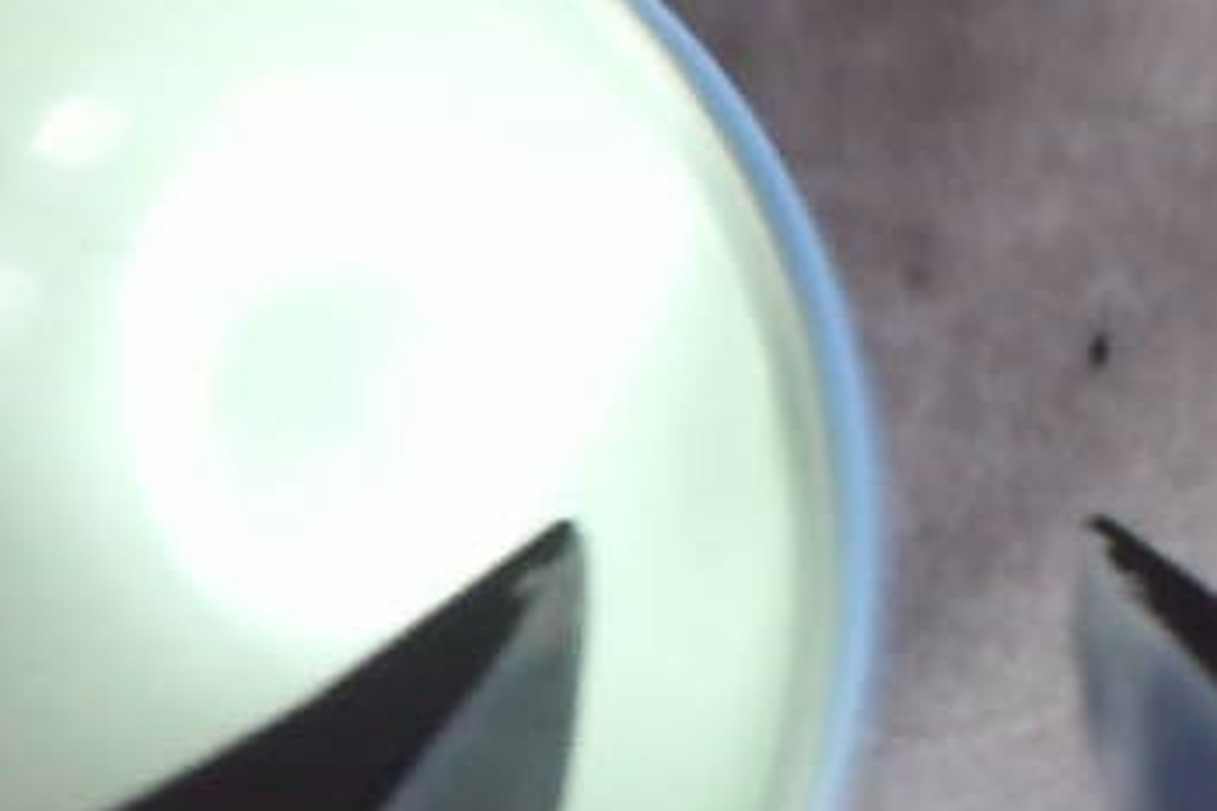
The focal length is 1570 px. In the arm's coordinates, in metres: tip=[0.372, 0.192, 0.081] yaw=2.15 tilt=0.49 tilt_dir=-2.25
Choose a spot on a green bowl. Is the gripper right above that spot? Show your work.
Green bowl: at (211, 368)
Where the gripper would land: (860, 545)
Gap right in the picture ~ -0.091 m
Gap up in the picture ~ 0.016 m
Picture right, in the arm's axes = (cos(yaw), sin(yaw)) = (cos(2.15), sin(2.15)) = (-0.547, 0.837)
Picture up, in the arm's axes = (-sin(yaw), cos(yaw)) = (-0.837, -0.547)
Move = gap right * picture right + gap up * picture up = -0.091 * (-0.547, 0.837) + 0.016 * (-0.837, -0.547) = (0.036, -0.085) m
Goal = tip + move = (0.372, 0.192) + (0.036, -0.085) = (0.408, 0.107) m
Distance to move = sqrt(0.036**2 + (-0.085)**2) = 0.092 m
Lined up (within 0.02 m)? 0.092 >= 0.02, so no
